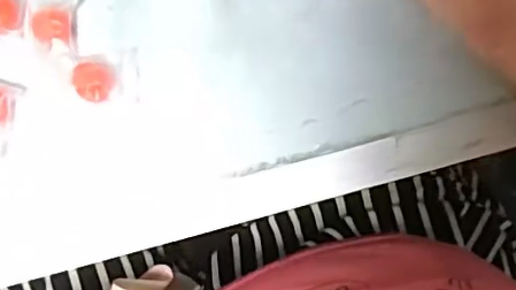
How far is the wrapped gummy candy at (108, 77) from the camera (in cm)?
36.9
